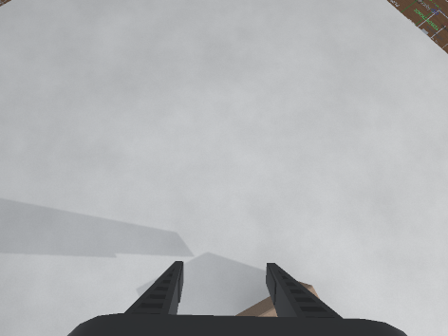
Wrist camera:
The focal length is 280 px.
Only counting the approach direction, the spot at column 225, row 98 is forward of the fingertip plane by 8 cm.
Straight-line range from the fingertips to the spot at column 135, row 45: 19 cm.
To bring the tool in line with the spot at column 356, row 216, nudge it right.
To face the spot at column 225, row 98 head-on, the arm should shift in its camera frame up.
